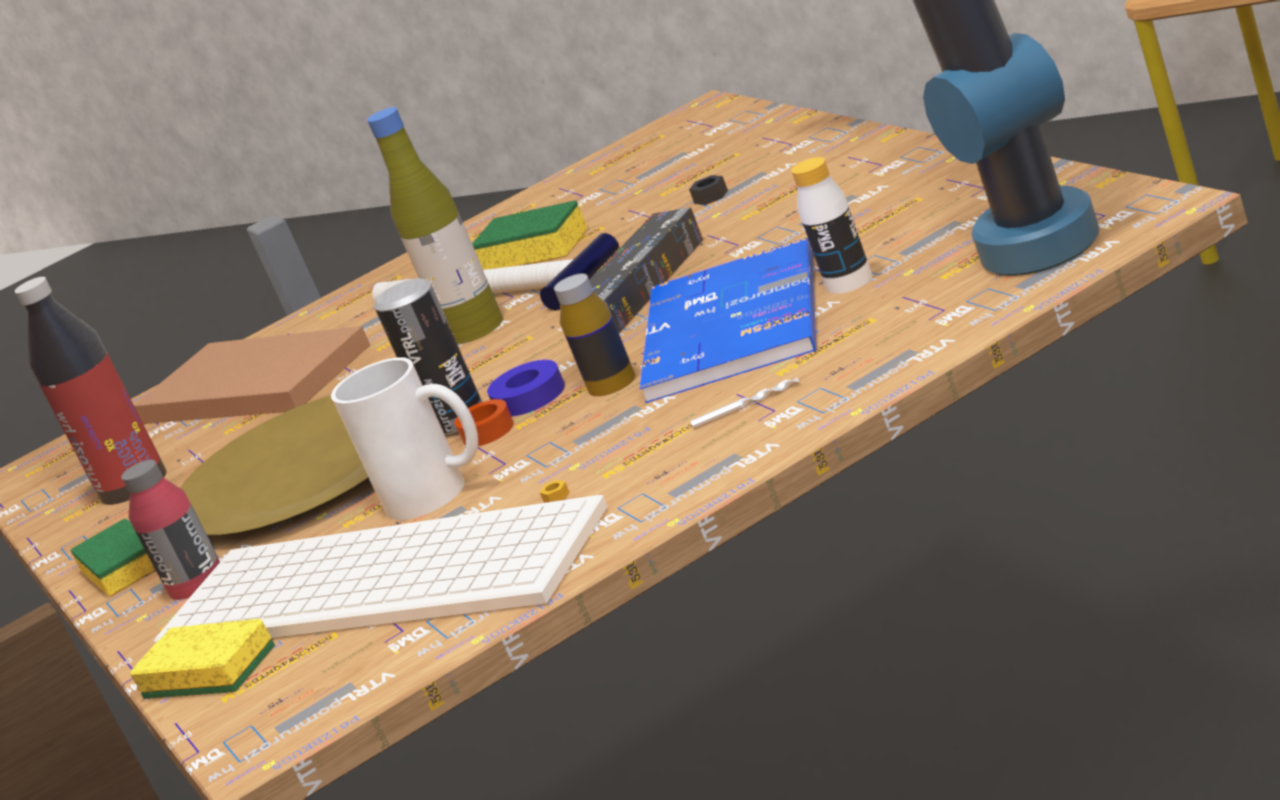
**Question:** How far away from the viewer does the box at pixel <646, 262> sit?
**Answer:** 208 centimetres

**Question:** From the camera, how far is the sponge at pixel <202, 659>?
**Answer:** 169 centimetres

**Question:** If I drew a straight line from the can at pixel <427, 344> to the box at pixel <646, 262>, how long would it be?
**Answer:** 26 centimetres

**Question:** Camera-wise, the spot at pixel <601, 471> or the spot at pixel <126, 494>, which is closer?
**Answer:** the spot at pixel <601, 471>

